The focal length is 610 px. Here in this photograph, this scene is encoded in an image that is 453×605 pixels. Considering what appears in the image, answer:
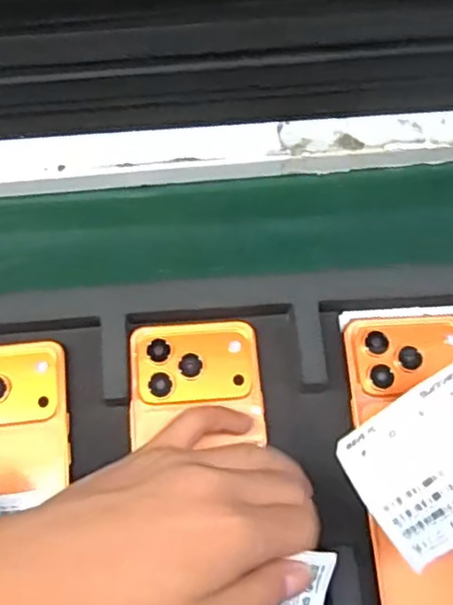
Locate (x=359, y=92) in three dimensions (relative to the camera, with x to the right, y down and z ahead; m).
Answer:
(0.087, -0.139, 0.402)

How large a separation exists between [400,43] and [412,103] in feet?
0.21

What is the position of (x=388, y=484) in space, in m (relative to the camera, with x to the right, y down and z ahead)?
(0.080, 0.089, 0.313)

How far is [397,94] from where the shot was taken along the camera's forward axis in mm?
411

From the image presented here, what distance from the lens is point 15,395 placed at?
354 millimetres

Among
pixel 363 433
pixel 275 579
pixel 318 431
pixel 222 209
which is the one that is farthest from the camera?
pixel 222 209

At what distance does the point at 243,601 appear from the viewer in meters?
0.27

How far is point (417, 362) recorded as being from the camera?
369mm

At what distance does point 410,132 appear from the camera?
42.3 centimetres

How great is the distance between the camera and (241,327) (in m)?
0.37

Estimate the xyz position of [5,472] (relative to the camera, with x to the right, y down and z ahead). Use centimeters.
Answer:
(-12.4, 9.4, 34.1)

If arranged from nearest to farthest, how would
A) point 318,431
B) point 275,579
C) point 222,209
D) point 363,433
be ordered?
point 275,579 < point 363,433 < point 318,431 < point 222,209

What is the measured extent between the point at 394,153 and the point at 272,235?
103mm

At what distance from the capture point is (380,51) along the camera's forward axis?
366mm

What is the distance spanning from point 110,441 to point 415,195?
256 mm

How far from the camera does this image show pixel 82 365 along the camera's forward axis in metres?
0.36

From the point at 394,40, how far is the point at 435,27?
0.02 meters

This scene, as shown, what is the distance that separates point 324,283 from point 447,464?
0.398 feet

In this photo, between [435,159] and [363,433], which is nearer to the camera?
[363,433]

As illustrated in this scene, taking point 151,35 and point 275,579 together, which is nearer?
point 275,579

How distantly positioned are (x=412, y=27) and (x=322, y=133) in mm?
89

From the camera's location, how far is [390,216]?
1.360ft

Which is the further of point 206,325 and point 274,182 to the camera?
point 274,182
